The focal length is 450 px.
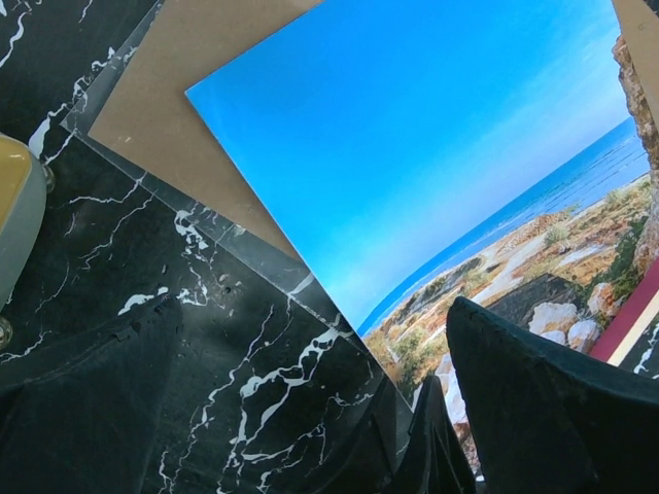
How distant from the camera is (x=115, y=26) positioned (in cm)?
26.8

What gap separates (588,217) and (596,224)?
0.011 meters

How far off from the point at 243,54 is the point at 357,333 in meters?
0.217

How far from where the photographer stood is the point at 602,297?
39.5 centimetres

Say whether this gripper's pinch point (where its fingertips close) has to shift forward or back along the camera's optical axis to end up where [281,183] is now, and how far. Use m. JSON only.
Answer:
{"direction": "forward", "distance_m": 0.161}

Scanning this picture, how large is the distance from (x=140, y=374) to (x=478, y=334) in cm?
9.1

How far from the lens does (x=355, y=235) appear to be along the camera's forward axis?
1.082 ft

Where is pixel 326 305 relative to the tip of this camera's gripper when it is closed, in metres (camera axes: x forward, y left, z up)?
(0.194, -0.003, -0.026)

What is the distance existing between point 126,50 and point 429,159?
0.215 metres

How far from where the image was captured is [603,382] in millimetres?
78

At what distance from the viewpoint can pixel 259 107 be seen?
295mm

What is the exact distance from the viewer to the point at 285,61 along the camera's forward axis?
29.1 centimetres

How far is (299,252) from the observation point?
1.064ft

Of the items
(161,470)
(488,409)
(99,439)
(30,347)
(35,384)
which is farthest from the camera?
(161,470)

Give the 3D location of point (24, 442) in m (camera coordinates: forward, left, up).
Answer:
(0.069, 0.049, -0.031)

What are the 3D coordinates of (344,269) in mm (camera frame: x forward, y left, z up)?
(334, -11, -17)

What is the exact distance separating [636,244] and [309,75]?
1.035 feet

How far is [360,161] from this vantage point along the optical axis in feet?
1.043

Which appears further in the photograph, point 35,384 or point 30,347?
point 30,347

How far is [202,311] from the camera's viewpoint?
0.323m

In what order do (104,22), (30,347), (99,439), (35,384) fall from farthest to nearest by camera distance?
(30,347) > (104,22) > (99,439) > (35,384)

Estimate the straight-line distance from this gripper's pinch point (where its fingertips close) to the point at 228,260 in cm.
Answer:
18.2

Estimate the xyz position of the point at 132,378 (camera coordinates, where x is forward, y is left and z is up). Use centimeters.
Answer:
(11.0, 4.9, -3.3)

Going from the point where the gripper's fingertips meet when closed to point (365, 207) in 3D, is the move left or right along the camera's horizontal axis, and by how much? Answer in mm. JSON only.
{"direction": "right", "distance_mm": 31}

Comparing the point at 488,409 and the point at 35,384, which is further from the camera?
the point at 488,409

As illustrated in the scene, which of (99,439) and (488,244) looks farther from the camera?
(488,244)

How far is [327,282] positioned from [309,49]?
16.2 centimetres
